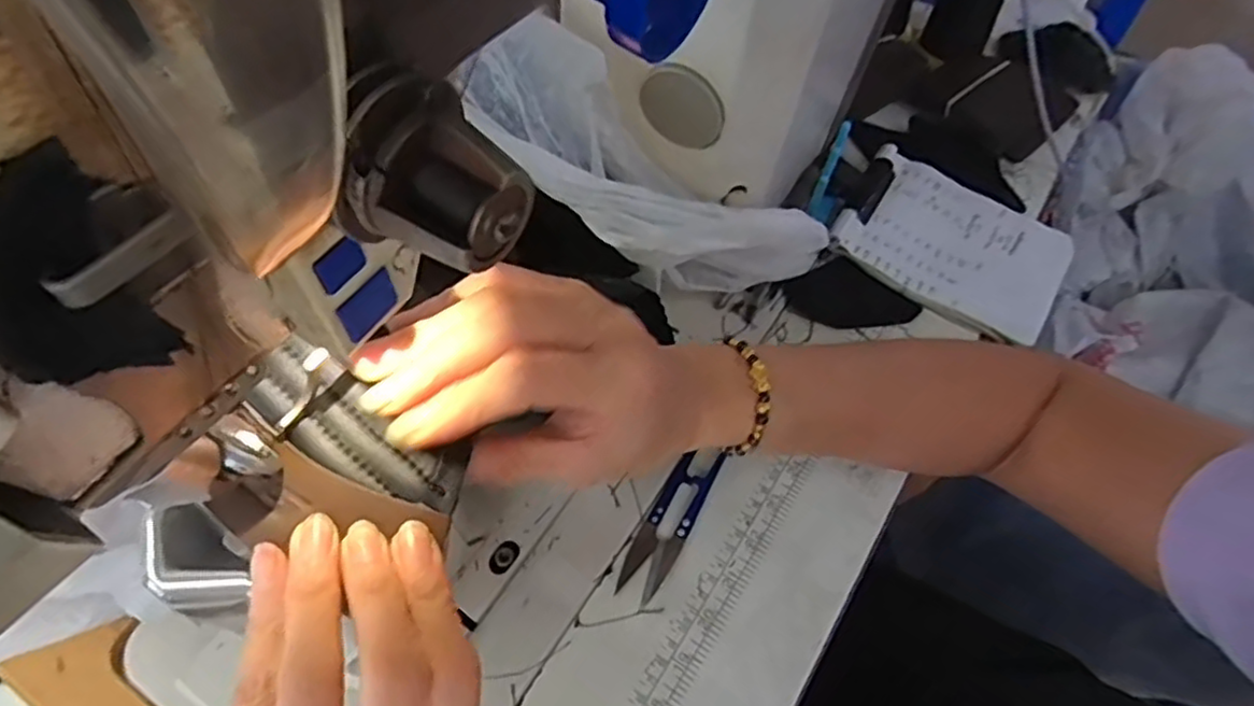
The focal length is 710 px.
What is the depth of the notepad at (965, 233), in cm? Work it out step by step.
Edge pixels: (842, 211), (1048, 317)
Real size: about 15.9 cm
Size in the image = sqrt((1048 - 842)^2 + (317 - 211)^2) = 232 px
Distance from the camera = focal length * real size / size in the image = 710 * 15.9 / 232 = 48.7 cm
